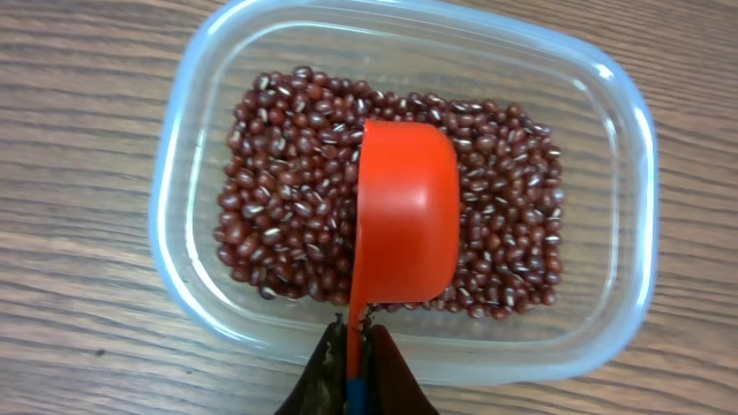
Question: to reach the bright red-orange plastic scoop the gripper should move how much each direction in its frame
Answer: 1.1 cm to the right, 3.7 cm up and 2.3 cm forward

